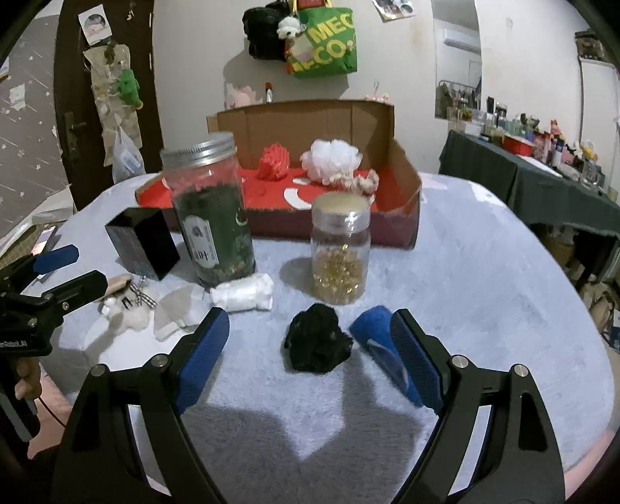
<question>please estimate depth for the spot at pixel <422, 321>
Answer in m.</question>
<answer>0.161 metres</answer>
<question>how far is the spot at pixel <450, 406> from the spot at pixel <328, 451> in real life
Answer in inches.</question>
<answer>3.3 inches</answer>
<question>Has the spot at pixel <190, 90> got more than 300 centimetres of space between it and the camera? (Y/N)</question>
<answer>N</answer>
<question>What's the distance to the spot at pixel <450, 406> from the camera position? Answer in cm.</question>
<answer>4.7 centimetres</answer>
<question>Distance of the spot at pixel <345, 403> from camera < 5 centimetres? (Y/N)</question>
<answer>N</answer>
